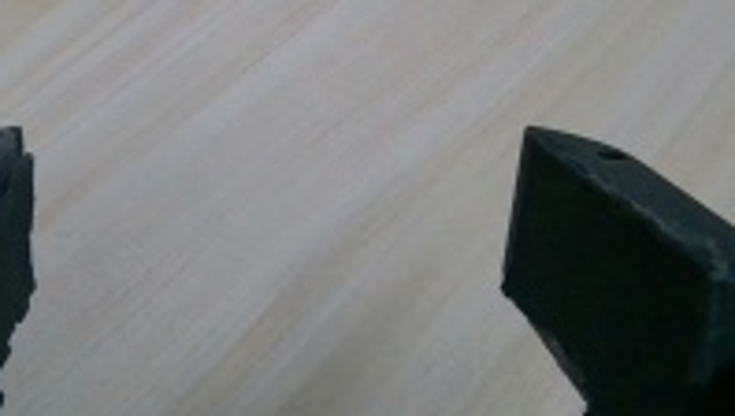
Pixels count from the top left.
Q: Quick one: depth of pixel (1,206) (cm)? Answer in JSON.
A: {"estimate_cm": 8.2}
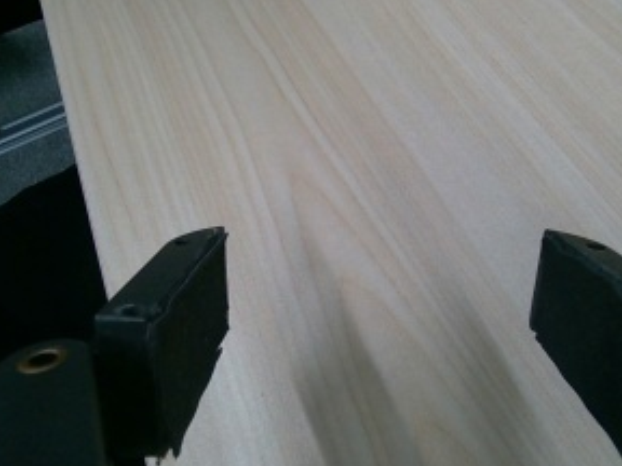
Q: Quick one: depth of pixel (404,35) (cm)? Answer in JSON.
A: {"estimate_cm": 17.4}
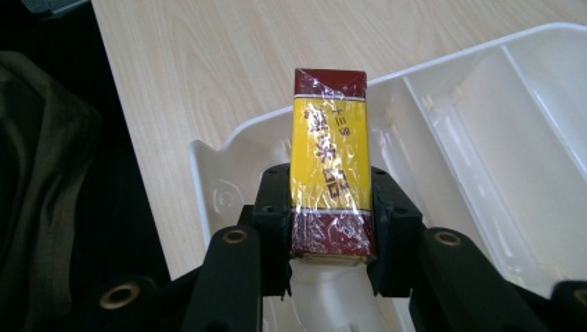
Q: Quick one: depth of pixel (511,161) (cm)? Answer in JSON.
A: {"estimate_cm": 19.7}
